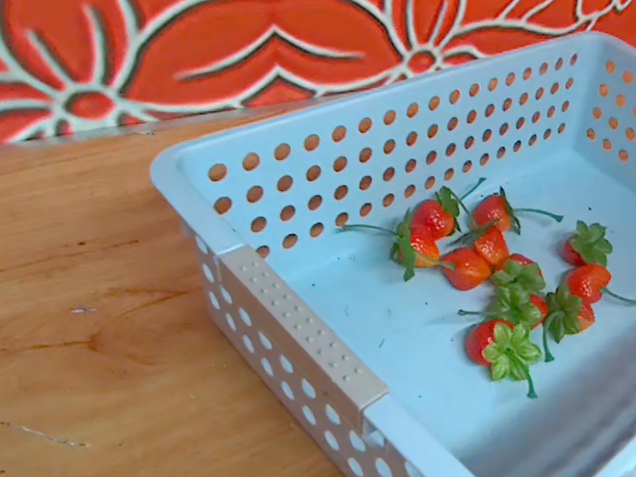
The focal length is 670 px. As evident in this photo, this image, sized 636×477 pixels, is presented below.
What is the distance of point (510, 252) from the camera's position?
1.225 ft

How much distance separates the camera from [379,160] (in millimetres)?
357

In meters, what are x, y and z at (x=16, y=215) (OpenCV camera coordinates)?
(-0.139, -0.009, 0.408)

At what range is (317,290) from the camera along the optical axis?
356 millimetres

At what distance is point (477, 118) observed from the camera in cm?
38.4

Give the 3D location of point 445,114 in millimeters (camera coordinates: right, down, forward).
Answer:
(71, -64, 369)

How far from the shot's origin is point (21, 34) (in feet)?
1.493

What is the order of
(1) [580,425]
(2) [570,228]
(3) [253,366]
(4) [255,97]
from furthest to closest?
(4) [255,97]
(2) [570,228]
(3) [253,366]
(1) [580,425]

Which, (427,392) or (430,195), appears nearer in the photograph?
(427,392)

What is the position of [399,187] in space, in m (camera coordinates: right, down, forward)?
(0.047, -0.026, 0.376)

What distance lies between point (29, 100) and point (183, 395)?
23.3 centimetres

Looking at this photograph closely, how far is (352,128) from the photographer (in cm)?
33.8

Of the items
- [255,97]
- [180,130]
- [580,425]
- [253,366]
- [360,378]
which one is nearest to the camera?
[360,378]

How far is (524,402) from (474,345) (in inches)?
1.40

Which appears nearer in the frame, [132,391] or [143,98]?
[132,391]

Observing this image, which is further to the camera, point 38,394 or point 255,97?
point 255,97

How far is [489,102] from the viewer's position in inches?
15.09

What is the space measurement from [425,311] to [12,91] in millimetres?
274

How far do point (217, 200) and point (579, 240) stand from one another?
18.7 centimetres

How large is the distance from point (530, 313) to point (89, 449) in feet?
0.627

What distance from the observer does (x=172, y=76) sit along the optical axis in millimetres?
495

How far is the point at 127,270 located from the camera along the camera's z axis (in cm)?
37.6
